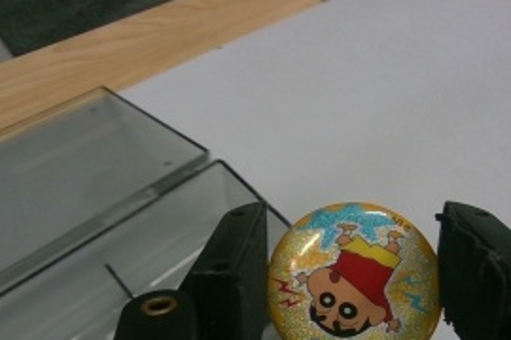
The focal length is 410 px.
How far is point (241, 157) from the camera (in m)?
0.238
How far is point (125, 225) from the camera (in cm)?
16.6
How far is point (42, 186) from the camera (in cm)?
21.4
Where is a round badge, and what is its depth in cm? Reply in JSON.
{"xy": [352, 269], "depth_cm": 8.9}
